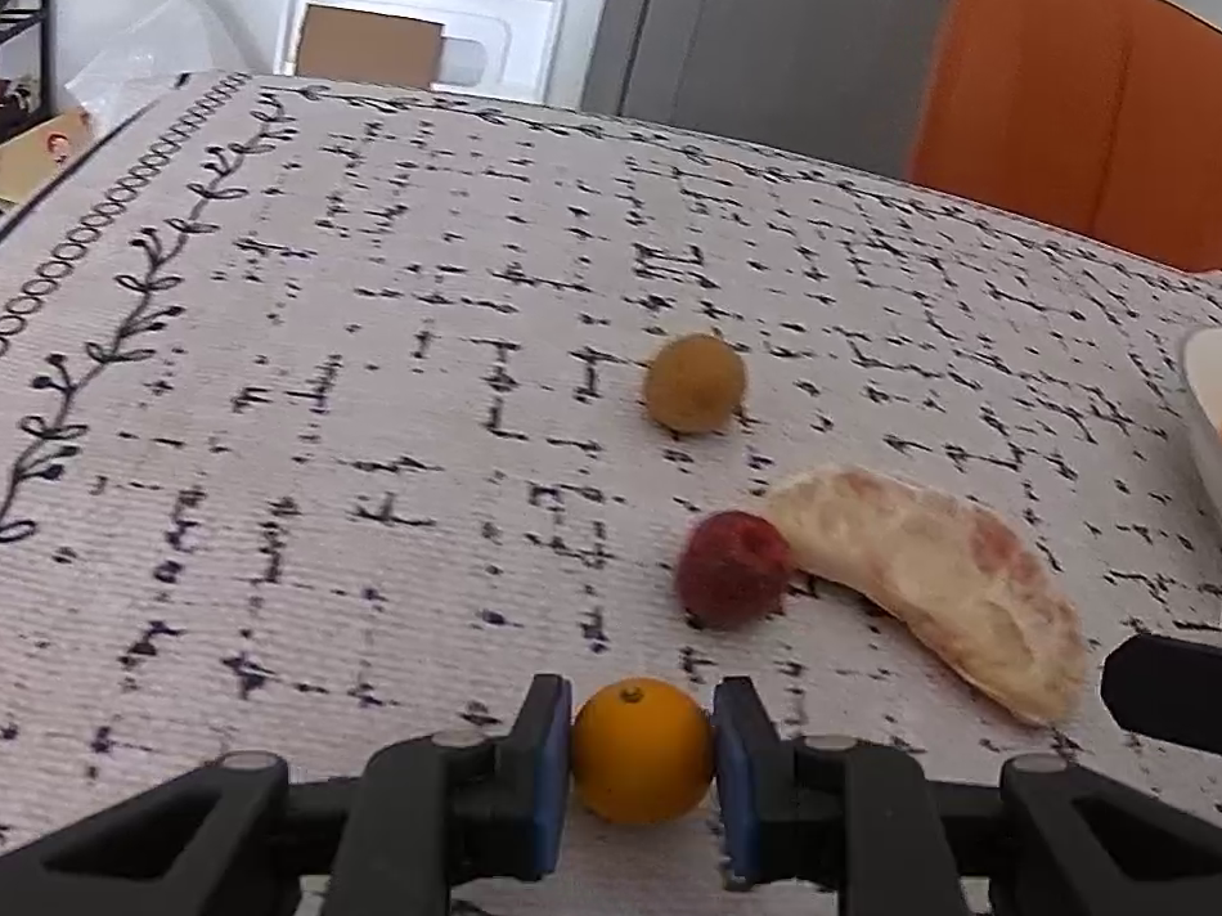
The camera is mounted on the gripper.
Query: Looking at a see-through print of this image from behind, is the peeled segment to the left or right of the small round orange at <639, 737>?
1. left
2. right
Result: 1. left
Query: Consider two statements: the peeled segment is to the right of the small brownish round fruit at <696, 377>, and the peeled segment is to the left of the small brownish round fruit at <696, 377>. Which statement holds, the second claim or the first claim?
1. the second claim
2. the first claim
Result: 2. the first claim
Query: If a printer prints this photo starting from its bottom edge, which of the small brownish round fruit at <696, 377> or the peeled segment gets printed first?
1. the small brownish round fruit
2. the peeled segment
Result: 2. the peeled segment
